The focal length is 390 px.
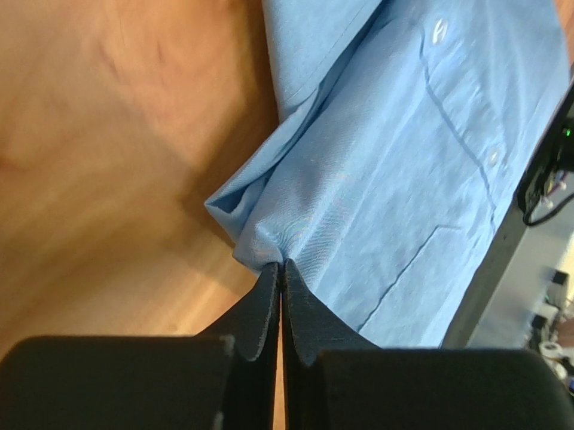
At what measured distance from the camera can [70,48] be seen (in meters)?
0.107

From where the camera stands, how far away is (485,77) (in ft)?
0.701

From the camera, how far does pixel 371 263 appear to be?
199 mm

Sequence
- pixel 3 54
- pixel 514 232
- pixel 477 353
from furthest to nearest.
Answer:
pixel 514 232
pixel 3 54
pixel 477 353

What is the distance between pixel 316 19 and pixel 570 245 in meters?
0.958

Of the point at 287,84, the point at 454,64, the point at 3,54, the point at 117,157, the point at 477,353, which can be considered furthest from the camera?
the point at 454,64

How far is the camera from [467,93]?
0.683 feet

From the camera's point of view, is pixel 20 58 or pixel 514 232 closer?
pixel 20 58

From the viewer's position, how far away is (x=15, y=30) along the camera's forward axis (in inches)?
3.82

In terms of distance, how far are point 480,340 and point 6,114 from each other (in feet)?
1.954

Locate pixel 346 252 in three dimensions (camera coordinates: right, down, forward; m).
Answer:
(0.029, 0.018, 0.188)

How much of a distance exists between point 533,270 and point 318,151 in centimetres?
65.3

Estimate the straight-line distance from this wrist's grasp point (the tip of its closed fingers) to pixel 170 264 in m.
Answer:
0.043

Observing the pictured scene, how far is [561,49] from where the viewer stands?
253 mm

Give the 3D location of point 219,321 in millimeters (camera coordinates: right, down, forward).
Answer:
(-15, 23, 84)

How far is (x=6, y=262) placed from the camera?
0.111 metres

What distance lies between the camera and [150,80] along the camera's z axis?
0.125 m

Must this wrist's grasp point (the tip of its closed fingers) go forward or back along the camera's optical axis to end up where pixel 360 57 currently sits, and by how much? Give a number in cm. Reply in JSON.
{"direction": "forward", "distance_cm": 2.1}

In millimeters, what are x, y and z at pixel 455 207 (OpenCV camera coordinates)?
(96, -4, 221)

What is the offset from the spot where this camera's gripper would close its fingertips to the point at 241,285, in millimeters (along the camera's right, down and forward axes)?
(-19, 13, 33)

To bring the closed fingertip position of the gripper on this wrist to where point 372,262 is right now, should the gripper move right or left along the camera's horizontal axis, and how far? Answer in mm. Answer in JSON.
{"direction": "right", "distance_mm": 46}

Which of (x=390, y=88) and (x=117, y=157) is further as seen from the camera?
(x=390, y=88)

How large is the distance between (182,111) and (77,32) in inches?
1.54

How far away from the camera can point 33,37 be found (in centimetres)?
10.0

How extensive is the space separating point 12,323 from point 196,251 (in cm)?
6.6

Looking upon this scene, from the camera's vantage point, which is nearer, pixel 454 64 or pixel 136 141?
pixel 136 141

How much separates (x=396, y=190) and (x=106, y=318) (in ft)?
0.471
